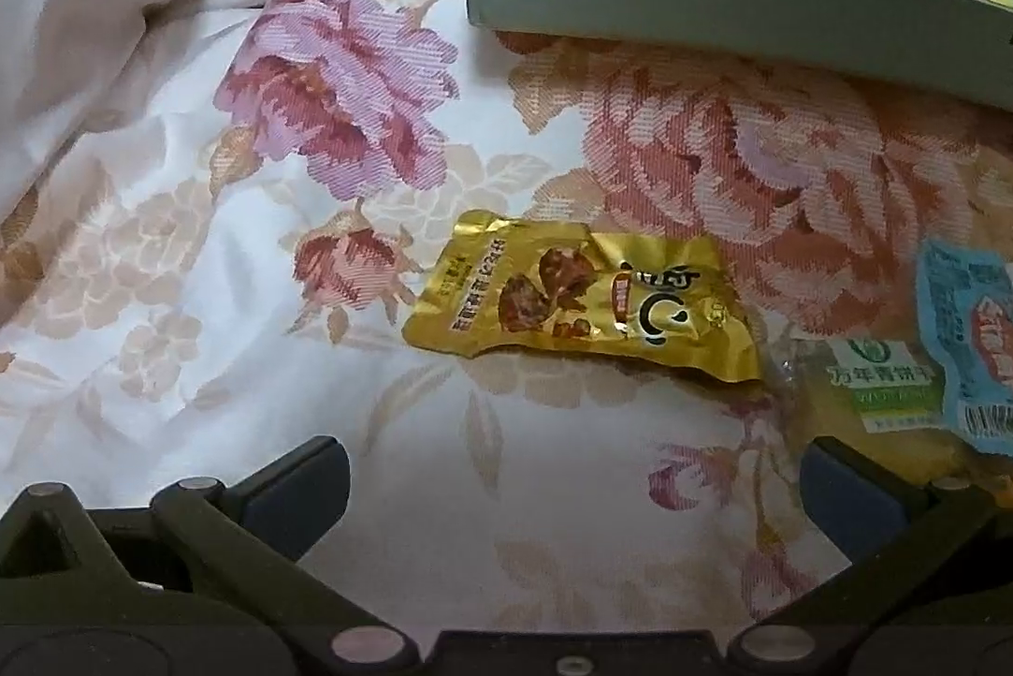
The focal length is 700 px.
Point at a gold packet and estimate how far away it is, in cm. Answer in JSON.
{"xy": [581, 299], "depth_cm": 20.7}
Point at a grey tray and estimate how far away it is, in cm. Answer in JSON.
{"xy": [848, 32], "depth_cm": 18.8}
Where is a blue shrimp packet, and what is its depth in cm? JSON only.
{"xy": [987, 350], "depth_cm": 18.7}
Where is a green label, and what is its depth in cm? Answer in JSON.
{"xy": [870, 394], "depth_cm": 17.0}
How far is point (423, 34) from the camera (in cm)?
24.5
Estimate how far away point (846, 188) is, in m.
0.237
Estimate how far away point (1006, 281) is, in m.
0.215
